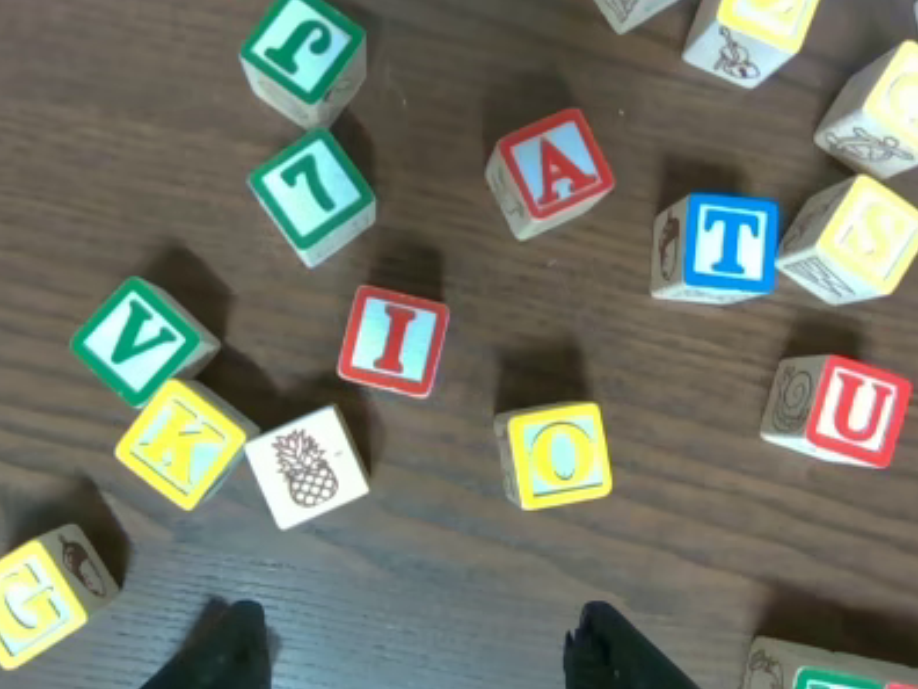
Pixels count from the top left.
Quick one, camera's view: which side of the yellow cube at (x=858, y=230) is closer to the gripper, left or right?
left
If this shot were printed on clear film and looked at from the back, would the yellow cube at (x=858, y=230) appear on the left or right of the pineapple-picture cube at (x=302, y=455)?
left
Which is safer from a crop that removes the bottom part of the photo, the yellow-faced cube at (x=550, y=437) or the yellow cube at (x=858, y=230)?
the yellow cube
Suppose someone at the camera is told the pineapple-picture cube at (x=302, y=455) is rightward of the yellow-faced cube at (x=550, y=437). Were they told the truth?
no
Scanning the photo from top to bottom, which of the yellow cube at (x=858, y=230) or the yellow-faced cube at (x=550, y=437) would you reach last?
the yellow-faced cube
